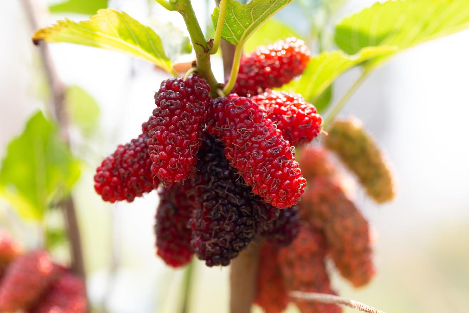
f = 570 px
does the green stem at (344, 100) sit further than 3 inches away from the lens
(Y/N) Y
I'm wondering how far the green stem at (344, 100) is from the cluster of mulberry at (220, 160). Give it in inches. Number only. 2.4
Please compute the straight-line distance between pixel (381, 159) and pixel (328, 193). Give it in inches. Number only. 1.0
